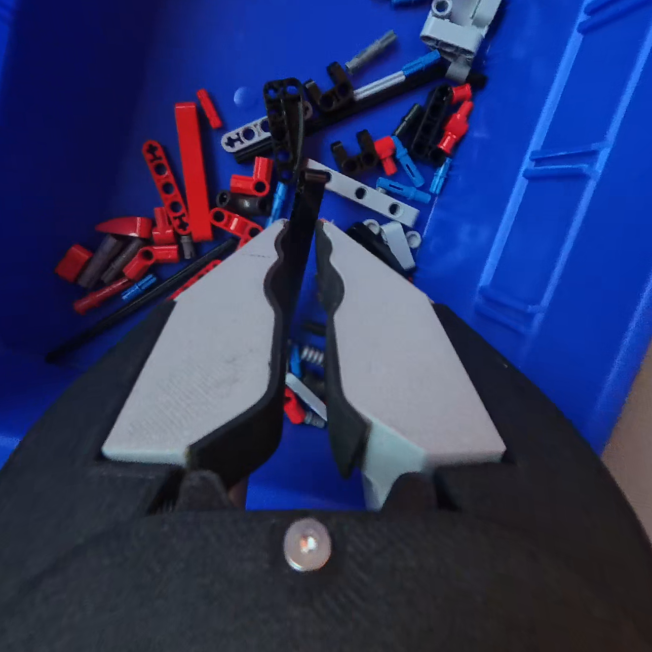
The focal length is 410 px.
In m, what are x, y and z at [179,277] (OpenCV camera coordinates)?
(-0.058, -0.021, 0.154)

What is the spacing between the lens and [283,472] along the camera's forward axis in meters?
0.147

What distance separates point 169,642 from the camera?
0.154 ft

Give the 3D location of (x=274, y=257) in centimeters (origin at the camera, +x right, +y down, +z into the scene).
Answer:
(-1.5, -2.0, 10.9)

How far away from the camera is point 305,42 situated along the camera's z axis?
0.468 ft

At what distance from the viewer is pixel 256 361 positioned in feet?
0.266

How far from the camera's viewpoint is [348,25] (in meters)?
0.143

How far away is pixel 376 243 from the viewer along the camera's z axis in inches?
6.15

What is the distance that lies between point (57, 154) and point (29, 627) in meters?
0.159

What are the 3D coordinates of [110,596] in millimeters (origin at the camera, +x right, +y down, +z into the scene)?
(-24, 29, 49)

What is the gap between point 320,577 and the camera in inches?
2.08

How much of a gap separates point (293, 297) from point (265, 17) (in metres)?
0.109

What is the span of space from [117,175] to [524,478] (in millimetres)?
164

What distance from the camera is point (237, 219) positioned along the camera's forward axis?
0.484 feet

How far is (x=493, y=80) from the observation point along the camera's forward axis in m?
0.150

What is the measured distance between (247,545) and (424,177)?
15.1 centimetres
